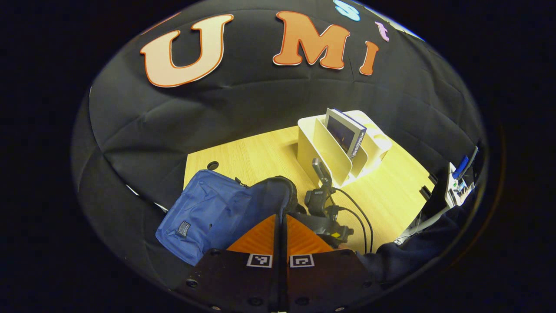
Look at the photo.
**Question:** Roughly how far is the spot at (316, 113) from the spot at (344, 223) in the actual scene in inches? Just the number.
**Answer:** 24.5

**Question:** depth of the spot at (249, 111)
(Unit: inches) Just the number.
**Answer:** 22.0

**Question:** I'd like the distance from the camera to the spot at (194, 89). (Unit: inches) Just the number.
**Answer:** 14.4

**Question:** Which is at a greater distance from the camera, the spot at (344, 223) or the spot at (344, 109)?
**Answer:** spot at (344, 109)

